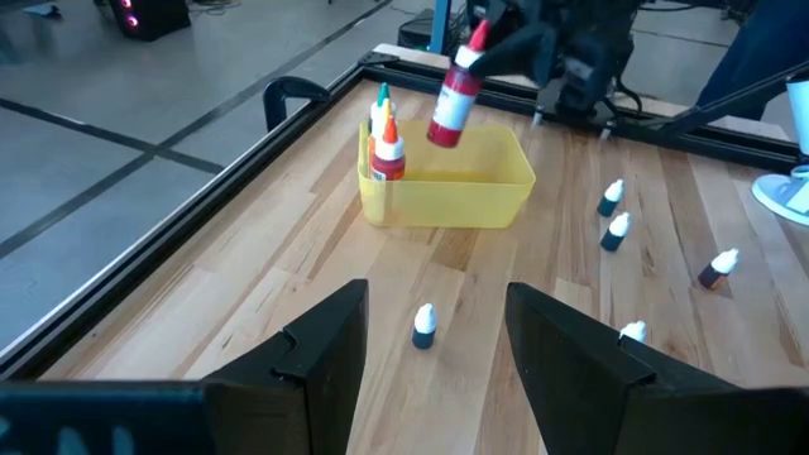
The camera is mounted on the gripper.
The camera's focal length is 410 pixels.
Query: Compute the lateral displacement of the yellow tray @ (464, 187) from the center of the fingertips.
Result: right 4.7 centimeters
Query: What two moves in the plane perpendicular to the gripper's axis would put the TCP in line with the red-capped bottle @ (462, 86)?
Result: right 3.9 centimeters, up 5.3 centimeters
Query: Vertical offset of the black frame rail @ (52, 336) w.r.t. gripper axis, gripper frame.
Result: down 12.7 centimeters
Query: Do I correct left or right to get aligned with the black frame rail @ (52, 336)?
Result: left
Query: What's the camera's distance to the red-capped bottle @ (462, 86)?
Result: about 37.8 centimeters
Query: how far away is the black frame rail @ (52, 336) from the camera in this shot
Result: about 31.2 centimeters
